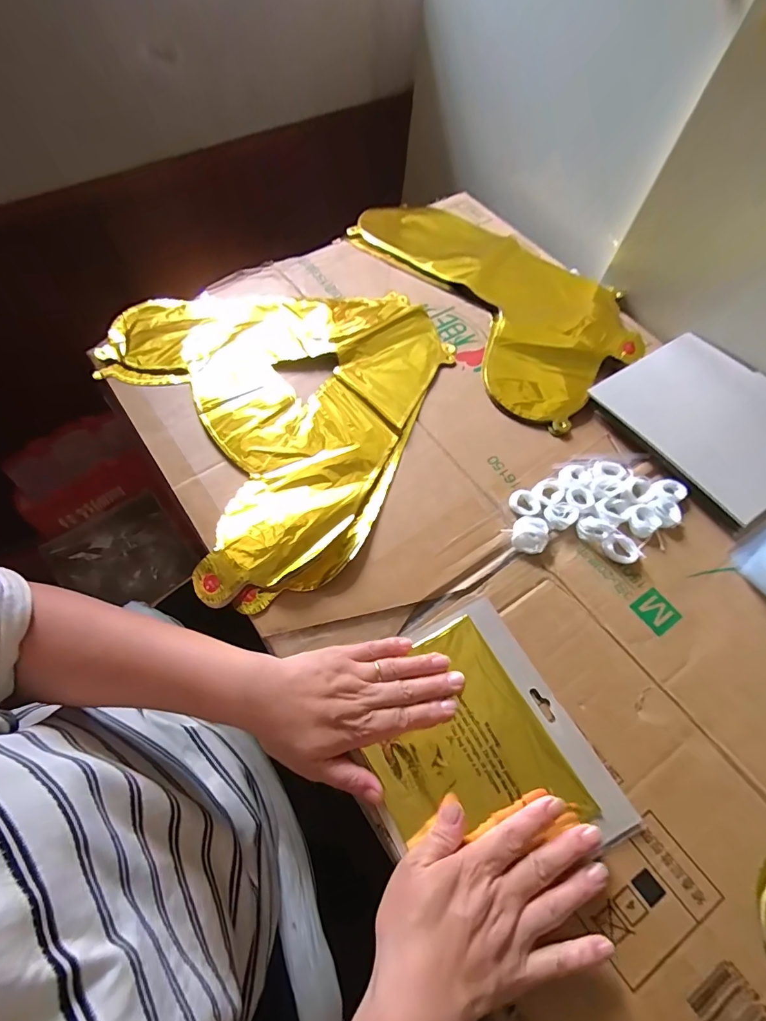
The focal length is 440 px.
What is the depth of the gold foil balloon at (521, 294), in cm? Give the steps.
Opposite edges: (367, 210), (576, 415)
Actual size ≈ 36.0 cm
Size in the image = √((576 − 367)² + (415 − 210)²) = 293 px
Depth = focal length × actual size / size in the image = 440 × 36.0 / 293 = 54.1 cm
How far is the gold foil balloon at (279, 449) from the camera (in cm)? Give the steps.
Opposite edges: (92, 353), (452, 353)
Actual size ≈ 38.2 cm
Size in the image = 452 − 92 = 360 px
Depth = focal length × actual size / size in the image = 440 × 38.2 / 360 = 46.7 cm
